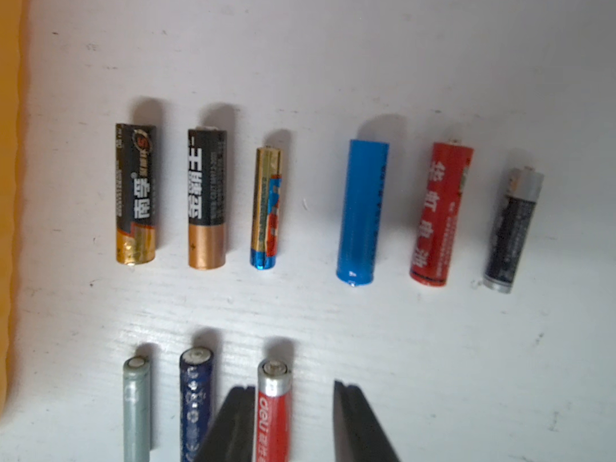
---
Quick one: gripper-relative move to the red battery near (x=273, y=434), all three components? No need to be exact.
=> Left 1 centimeter; down 6 centimeters; forward 3 centimeters
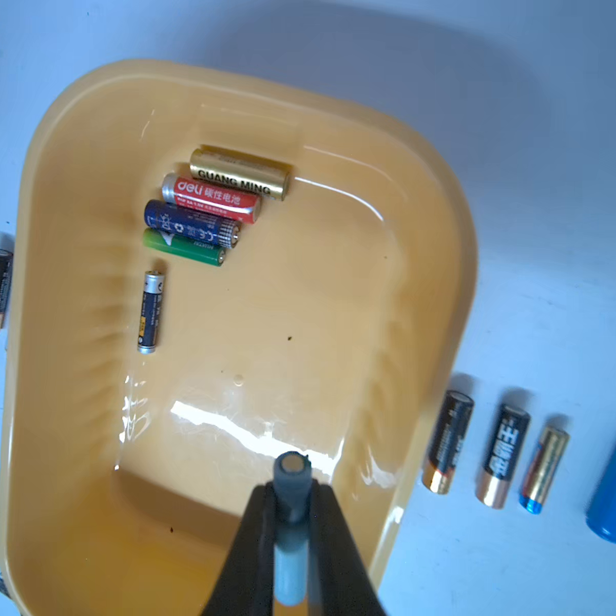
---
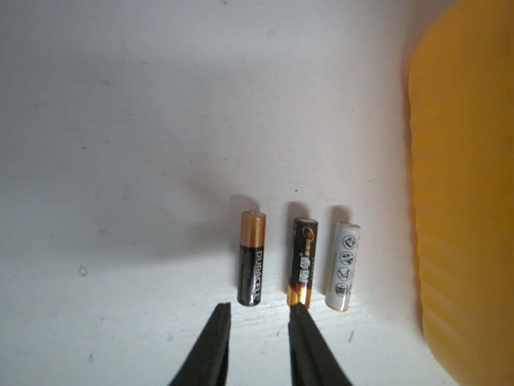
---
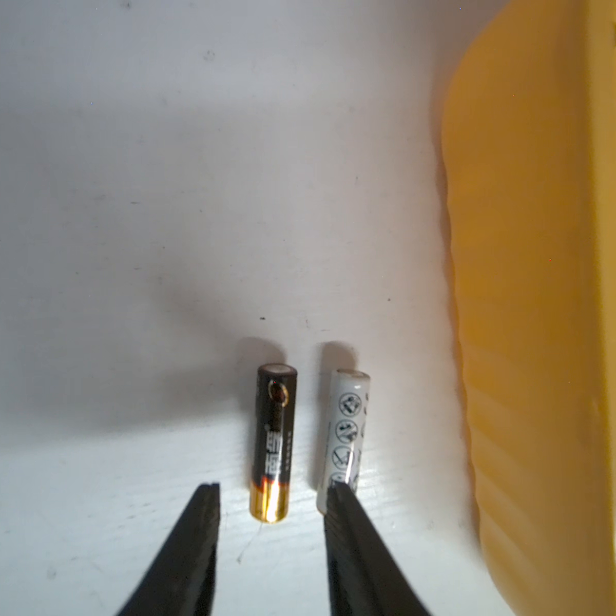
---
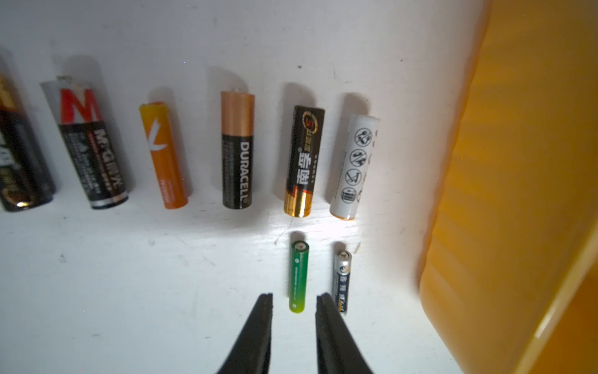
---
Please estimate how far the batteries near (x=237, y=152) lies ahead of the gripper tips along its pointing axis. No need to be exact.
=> 2 centimeters
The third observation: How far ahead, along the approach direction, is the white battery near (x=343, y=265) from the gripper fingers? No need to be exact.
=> 3 centimeters
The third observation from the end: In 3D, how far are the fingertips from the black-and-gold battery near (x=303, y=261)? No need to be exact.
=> 4 centimeters
